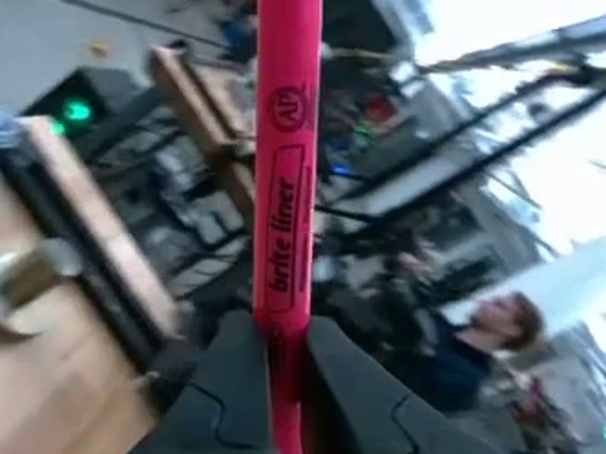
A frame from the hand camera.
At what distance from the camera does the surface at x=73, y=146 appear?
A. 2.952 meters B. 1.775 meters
B

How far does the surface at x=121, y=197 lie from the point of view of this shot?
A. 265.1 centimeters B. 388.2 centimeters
A

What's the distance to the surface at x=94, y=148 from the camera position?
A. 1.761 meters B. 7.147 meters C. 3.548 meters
A

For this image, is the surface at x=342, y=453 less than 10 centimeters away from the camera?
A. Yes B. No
A

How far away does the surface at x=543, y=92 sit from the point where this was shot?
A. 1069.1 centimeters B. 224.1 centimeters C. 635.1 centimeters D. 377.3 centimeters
B

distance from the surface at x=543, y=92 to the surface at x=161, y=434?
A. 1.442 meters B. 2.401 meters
B

